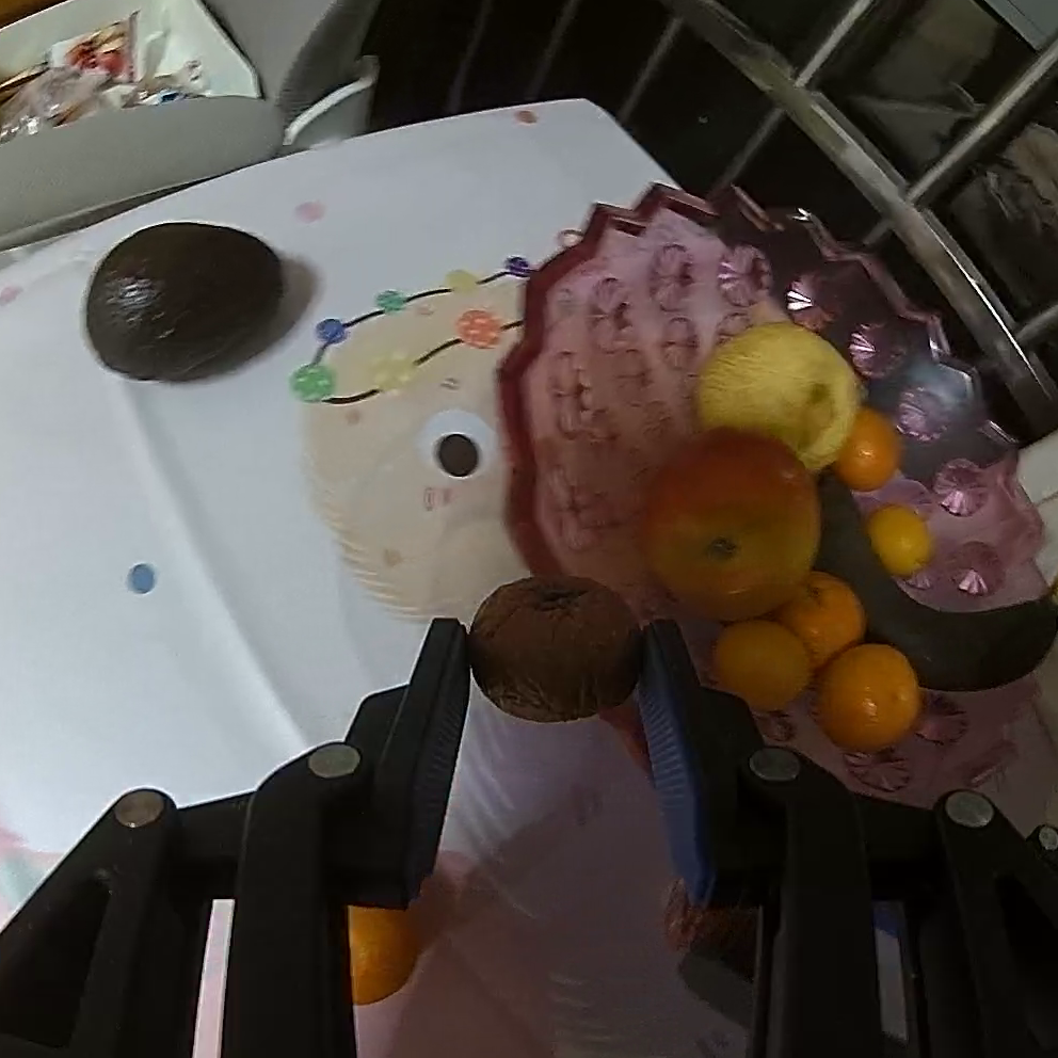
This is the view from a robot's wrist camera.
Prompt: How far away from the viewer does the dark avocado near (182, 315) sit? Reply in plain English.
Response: The estimated depth of the dark avocado near (182, 315) from the camera is 20 centimeters.

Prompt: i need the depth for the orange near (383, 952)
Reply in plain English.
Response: From the lens, the orange near (383, 952) is about 15 centimeters away.

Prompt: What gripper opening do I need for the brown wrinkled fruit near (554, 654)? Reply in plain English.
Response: Side to side, the width of the brown wrinkled fruit near (554, 654) is about 3 centimeters.

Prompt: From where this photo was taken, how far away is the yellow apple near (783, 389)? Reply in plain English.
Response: The z-distance from the camera to the yellow apple near (783, 389) is 24 centimeters.

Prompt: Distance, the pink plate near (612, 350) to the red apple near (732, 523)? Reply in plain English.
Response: The red apple near (732, 523) lies at a distance from the pink plate near (612, 350) of about 8 centimeters.

